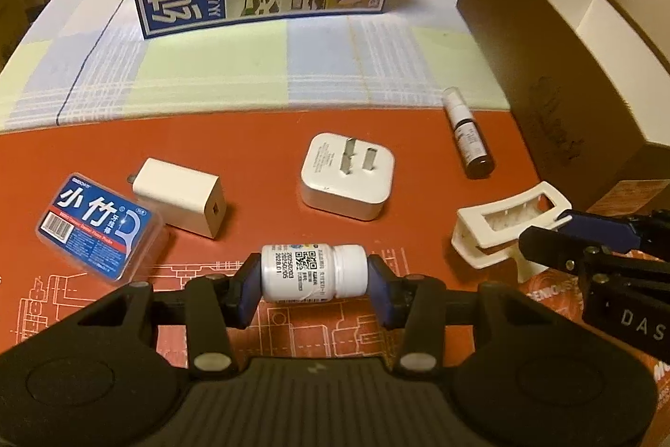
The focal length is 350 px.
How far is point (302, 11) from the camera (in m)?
0.358
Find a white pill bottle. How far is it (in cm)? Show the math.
Position in the image: (298, 273)
Edge pixels: (313, 244), (315, 302)
Size in the image = sqrt((315 - 313)^2 + (302 - 244)^2) = 58 px
Physical size: about 2.4 cm
Distance = focal length * physical size / size in the image = 350 * 2.4 / 58 = 14.5 cm
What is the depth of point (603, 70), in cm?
18.6
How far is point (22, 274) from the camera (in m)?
0.183
